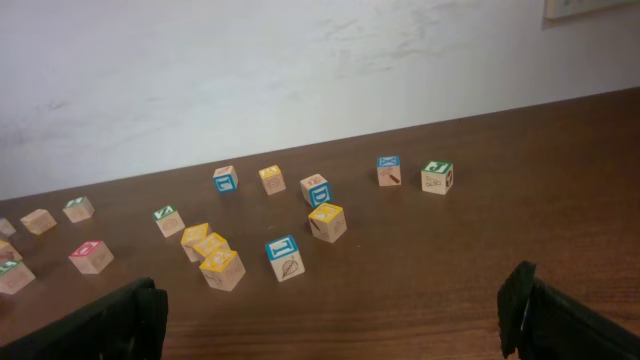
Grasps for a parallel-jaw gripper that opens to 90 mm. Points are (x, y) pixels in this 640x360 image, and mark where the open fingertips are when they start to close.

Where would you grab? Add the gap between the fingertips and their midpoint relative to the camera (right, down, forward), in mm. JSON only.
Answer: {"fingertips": [[194, 272], [236, 245]], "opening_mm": 55, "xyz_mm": [-119, 94, 381]}

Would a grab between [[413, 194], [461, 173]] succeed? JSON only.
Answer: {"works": true}

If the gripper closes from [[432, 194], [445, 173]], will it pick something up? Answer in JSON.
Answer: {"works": true}

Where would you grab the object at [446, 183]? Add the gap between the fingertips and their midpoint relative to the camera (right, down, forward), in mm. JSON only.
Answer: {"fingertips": [[418, 179], [458, 187]], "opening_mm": 52, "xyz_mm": [156, 6, 419]}

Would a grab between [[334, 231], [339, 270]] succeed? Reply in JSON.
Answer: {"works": false, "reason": "finger_hits_object"}

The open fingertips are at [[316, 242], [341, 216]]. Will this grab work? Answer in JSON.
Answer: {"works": true}

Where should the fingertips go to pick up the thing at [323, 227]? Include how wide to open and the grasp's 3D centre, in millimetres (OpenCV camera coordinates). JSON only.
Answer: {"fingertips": [[311, 247], [348, 213]], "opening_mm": 69, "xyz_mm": [16, 60, 383]}

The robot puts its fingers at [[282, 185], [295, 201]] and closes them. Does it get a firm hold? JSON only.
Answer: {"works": false, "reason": "finger_hits_object"}

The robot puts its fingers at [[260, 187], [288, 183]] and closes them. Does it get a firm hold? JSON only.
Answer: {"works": true}

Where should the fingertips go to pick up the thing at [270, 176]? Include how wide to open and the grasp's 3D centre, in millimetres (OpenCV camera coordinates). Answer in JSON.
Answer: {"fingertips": [[257, 190], [288, 178]], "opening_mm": 52, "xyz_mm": [-68, 9, 510]}

